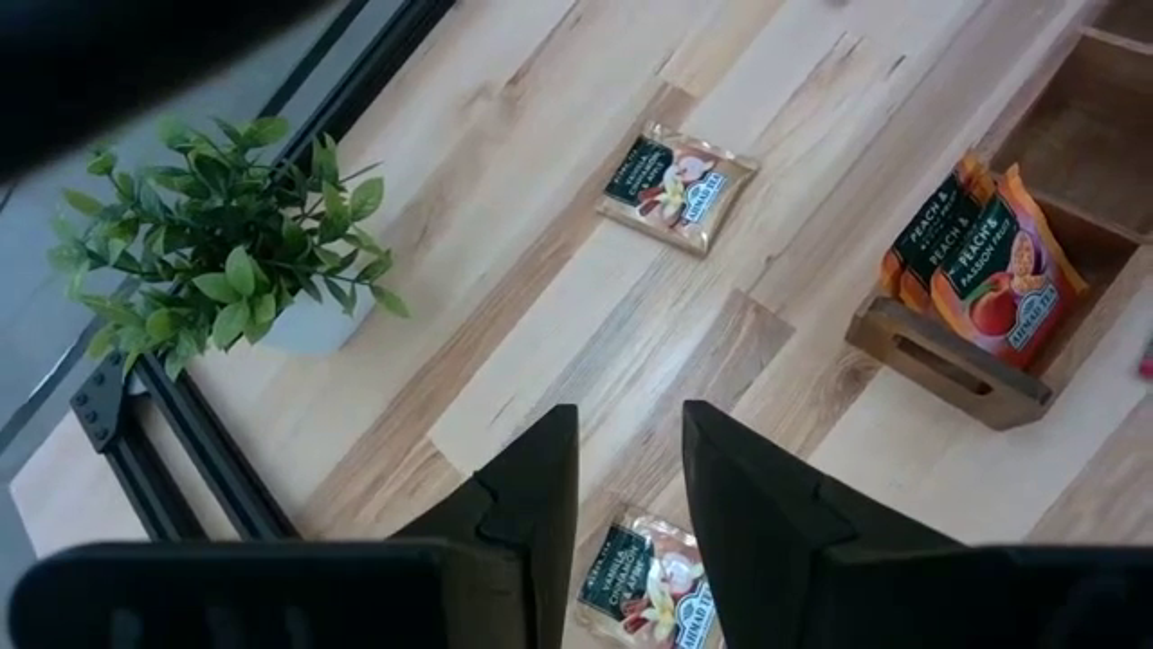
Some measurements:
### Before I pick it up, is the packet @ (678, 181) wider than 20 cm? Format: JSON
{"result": false}

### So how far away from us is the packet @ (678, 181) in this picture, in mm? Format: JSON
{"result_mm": 342}

